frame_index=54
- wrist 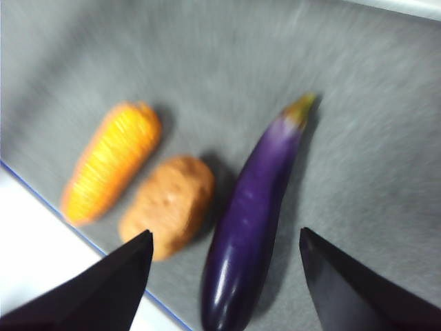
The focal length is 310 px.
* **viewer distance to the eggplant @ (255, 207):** 22.7 centimeters
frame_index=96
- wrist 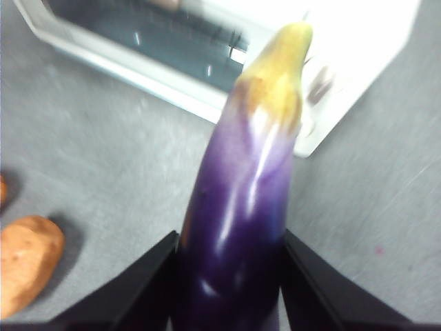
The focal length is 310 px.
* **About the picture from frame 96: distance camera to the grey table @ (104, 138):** 36.3 centimeters
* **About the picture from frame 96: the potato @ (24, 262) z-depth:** 26.2 centimeters
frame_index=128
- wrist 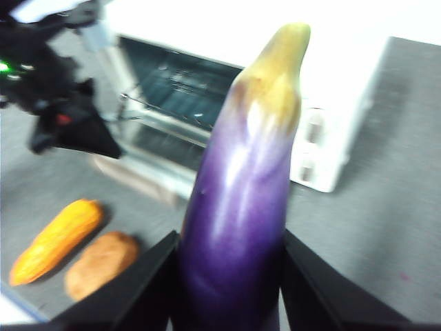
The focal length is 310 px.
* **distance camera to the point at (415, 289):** 36.6 centimeters
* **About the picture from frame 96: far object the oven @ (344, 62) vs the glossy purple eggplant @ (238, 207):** the oven
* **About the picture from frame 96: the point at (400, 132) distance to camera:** 41.0 centimeters
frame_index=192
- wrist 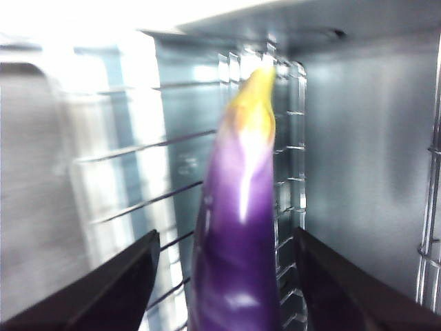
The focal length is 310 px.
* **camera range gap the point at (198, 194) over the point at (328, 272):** 11.3 centimeters
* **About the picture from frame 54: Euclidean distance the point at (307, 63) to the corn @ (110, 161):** 19.8 centimeters
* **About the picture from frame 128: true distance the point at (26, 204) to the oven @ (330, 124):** 45.8 centimeters
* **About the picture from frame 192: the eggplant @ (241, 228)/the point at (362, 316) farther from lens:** the eggplant @ (241, 228)
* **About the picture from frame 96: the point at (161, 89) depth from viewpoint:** 36.3 centimeters
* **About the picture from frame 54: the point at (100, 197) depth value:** 29.4 centimeters
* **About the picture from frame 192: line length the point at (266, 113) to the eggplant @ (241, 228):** 3.7 centimeters
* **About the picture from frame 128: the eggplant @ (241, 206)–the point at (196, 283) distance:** 2.6 centimeters
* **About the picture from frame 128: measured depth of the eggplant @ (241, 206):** 8.7 centimeters
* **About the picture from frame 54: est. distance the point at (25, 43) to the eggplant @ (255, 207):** 41.9 centimeters
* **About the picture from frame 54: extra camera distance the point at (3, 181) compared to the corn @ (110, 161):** 11.3 centimeters
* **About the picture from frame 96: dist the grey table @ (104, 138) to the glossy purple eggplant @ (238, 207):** 31.5 centimeters
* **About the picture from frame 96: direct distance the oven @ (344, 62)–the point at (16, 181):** 34.1 centimeters
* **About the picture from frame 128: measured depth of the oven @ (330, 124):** 32.7 centimeters
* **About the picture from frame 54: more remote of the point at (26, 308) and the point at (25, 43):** the point at (25, 43)
